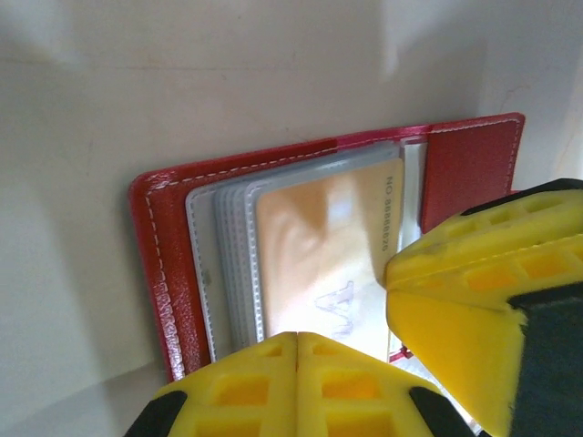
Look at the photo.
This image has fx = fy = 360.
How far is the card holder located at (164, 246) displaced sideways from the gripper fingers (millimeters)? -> 29mm to the left
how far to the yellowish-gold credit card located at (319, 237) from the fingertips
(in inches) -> Around 1.2in
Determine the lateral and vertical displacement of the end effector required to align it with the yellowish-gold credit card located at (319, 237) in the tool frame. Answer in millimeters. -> 6mm to the right, 26mm up
